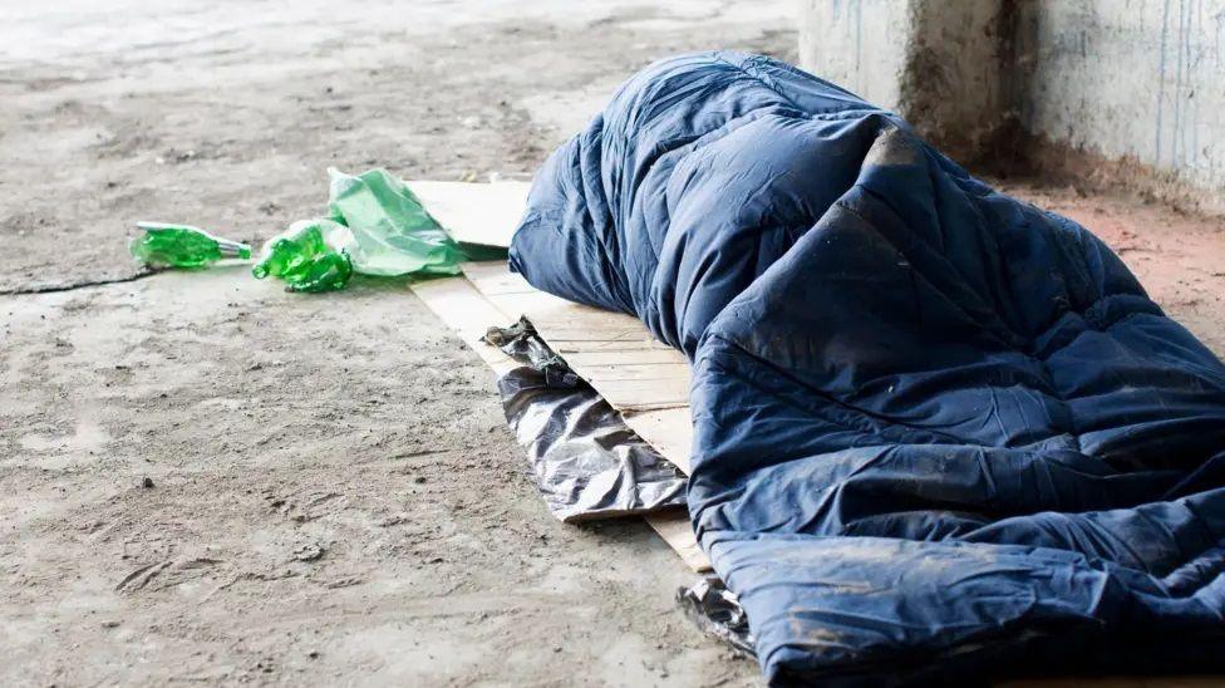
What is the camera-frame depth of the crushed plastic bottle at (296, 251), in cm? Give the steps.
Edges: (252, 268), (353, 268)
Physical size parallel to the image plane ~ 33.5 cm
Size in pixels = 353 - 252 = 101 px
Focal length ~ 1400 px
Distance from the camera = focal length * physical size / size in pixels = 1400 * 33.5 / 101 = 464.4 cm
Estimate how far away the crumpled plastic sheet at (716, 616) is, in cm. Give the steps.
Edges: (689, 584), (754, 657)
Physical size parallel to the image plane ~ 17.8 cm
Size in pixels = sqrt((754 - 689)**2 + (657 - 584)**2) = 98 px
Distance from the camera = focal length * physical size / size in pixels = 1400 * 17.8 / 98 = 254.3 cm
